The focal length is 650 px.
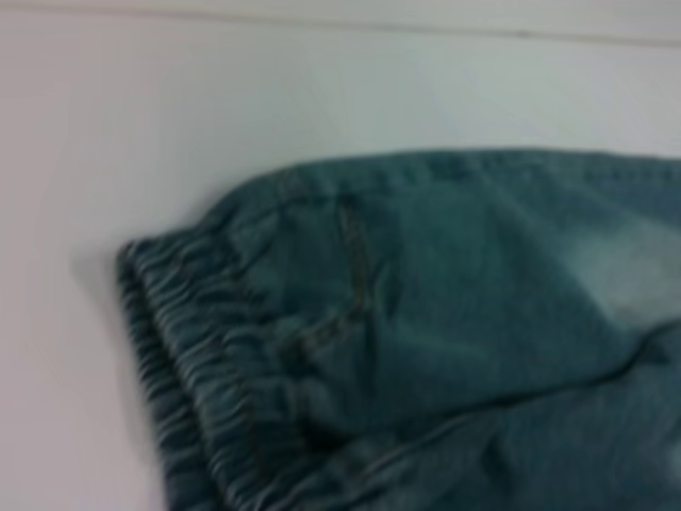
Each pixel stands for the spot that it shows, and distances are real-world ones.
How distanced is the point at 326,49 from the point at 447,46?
0.346ft

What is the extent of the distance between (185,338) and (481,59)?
32.5 centimetres

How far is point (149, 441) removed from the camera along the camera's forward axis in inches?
9.41

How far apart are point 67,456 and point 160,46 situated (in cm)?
21.7

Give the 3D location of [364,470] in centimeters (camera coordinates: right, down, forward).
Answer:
(1.1, 7.8, 23.9)

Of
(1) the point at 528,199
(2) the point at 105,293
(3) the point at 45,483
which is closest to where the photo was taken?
(3) the point at 45,483

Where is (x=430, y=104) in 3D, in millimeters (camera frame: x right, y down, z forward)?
(62, -98, 415)

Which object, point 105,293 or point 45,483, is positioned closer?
point 45,483

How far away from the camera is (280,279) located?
28.0 centimetres

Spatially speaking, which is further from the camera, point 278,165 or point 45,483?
point 278,165

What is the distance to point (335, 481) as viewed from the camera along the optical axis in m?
0.23

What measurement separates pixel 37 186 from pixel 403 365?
0.17 meters

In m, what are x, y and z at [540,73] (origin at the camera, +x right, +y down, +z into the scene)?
(0.155, -0.139, 0.493)

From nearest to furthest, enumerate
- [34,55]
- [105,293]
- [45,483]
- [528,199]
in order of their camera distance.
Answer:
[45,483] → [105,293] → [34,55] → [528,199]

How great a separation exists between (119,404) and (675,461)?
0.26 metres

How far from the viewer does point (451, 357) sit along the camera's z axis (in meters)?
0.29

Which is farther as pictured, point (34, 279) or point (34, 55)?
point (34, 55)

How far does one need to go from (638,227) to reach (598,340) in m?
0.13

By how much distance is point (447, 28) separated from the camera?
1.549 ft

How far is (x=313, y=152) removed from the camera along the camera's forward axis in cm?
35.0

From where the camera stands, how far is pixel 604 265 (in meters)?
0.40

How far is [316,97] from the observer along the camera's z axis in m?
0.38

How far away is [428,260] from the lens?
1.091 feet
